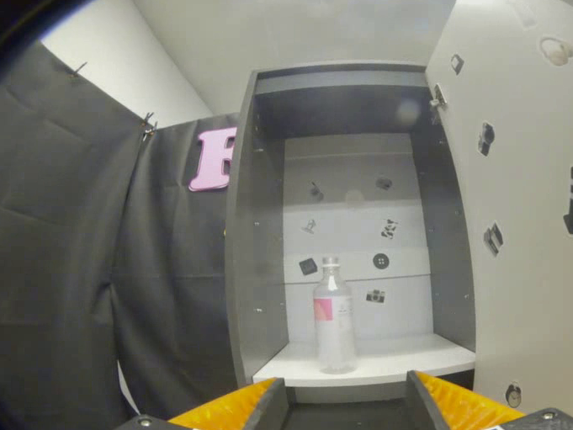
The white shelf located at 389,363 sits 38 cm from the camera.
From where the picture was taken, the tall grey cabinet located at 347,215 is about 70 cm away.
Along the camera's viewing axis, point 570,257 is 13 cm out.
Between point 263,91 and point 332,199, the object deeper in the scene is point 332,199.
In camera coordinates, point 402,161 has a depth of 72 cm.
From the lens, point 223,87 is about 253 cm away.
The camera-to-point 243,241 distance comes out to 44 cm.
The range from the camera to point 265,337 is 46 cm.
